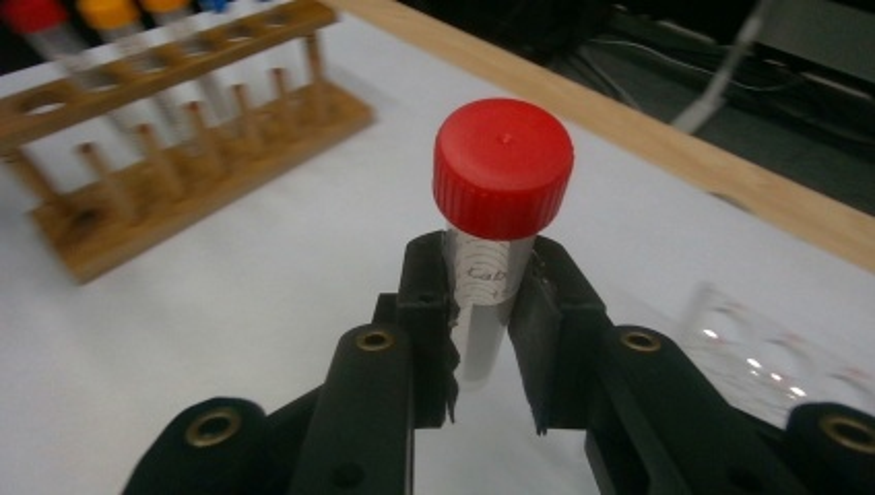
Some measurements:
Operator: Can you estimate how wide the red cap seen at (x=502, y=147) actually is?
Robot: 18 mm.
